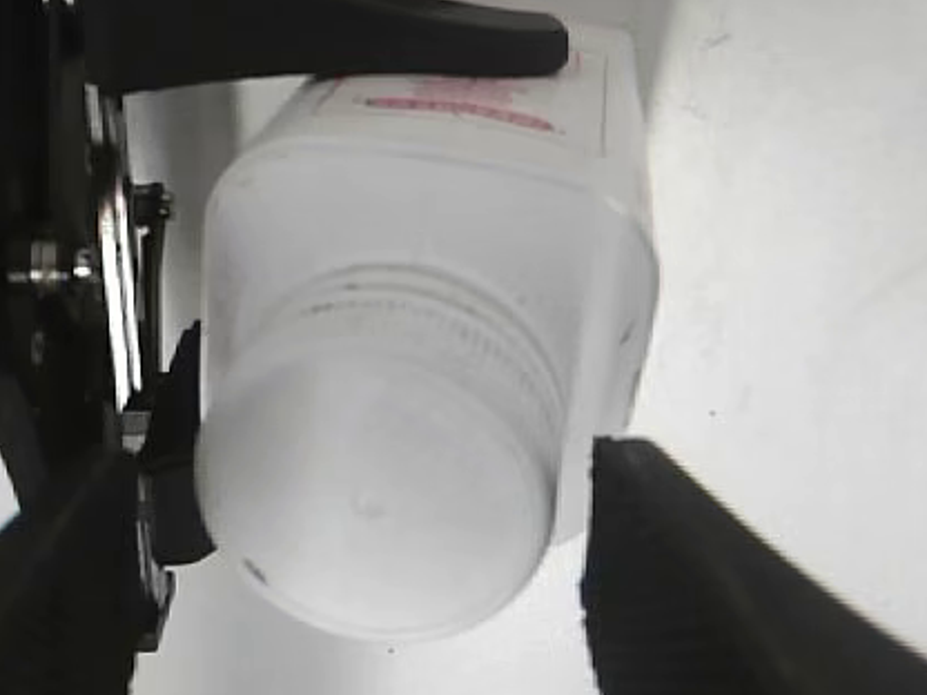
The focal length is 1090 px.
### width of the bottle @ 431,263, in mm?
I'd put it at 58 mm.

